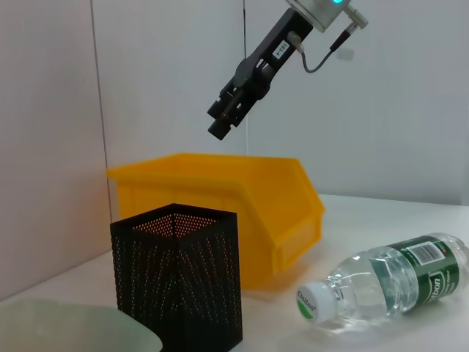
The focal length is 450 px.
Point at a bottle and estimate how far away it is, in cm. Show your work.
Location: (390, 280)
Edge pixels: (376, 248), (392, 315)
Size in pixels = √((392 - 376)² + (315 - 248)²) = 69 px
Actual size ≈ 5.9 cm
Depth = focal length · actual size / size in pixels = 450 · 5.9 / 69 = 38.5 cm
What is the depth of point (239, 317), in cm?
36.3
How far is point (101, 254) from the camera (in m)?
0.582
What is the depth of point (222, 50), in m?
0.813
